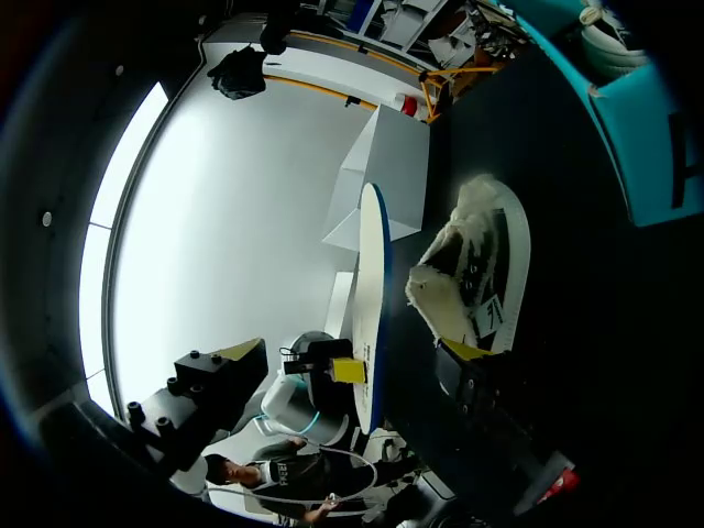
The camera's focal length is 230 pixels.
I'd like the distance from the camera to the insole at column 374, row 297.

0.18 m.

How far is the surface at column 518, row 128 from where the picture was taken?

0.23 m.

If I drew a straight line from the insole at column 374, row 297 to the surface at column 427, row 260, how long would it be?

0.09 m.

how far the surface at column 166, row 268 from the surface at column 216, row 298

0.48 m.

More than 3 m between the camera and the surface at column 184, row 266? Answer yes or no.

No.

